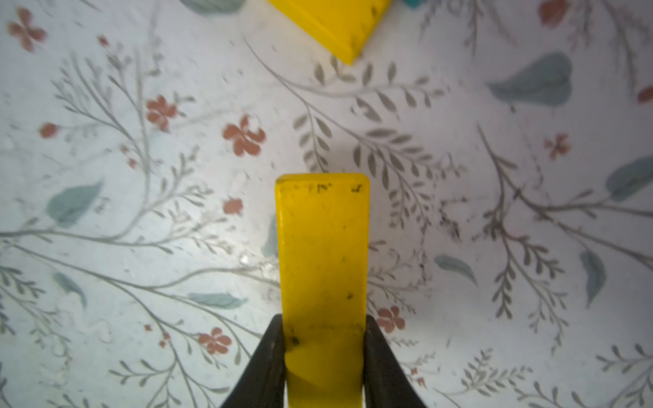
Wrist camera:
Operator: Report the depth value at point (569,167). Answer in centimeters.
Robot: 9.9 centimeters
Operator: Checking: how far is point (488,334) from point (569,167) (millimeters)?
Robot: 81 millimeters
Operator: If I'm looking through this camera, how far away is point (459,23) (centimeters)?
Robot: 9.0 centimeters
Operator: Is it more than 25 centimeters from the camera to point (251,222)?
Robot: no
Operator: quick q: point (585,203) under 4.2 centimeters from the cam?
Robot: no
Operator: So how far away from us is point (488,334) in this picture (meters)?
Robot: 0.114 meters
